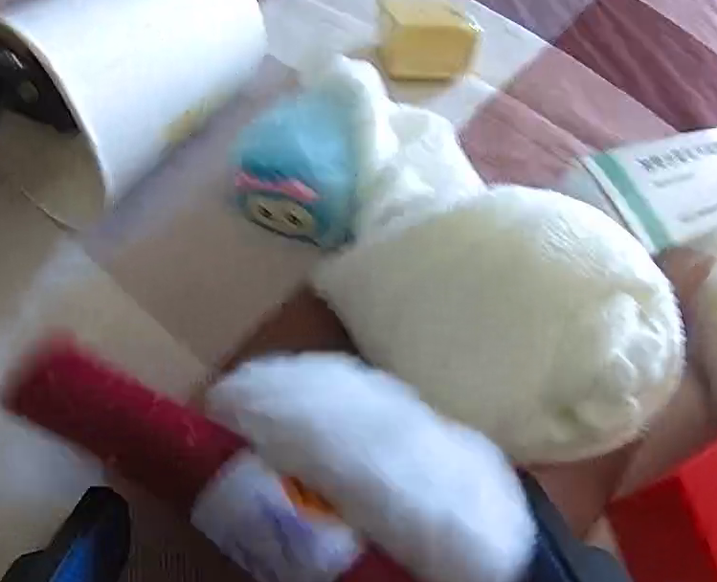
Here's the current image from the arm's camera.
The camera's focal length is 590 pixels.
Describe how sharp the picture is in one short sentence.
The picture is blurry, especially around the dark red object in the lower left.

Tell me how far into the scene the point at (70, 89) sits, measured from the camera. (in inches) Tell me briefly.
4.6 inches or so.

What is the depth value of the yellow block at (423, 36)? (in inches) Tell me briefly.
7.7 inches.

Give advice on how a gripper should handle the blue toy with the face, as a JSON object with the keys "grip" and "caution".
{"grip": "close gently around the soft body", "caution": "avoid snagging the white fabric next to it"}

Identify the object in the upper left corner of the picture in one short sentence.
It is a white cylindrical object lying on its side, with an open end that looks dark inside.

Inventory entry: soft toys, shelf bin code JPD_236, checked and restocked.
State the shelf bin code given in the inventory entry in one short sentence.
The shelf bin code is JPD_236.

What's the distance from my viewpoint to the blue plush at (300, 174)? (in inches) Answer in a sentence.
It's 5.9 inches away.

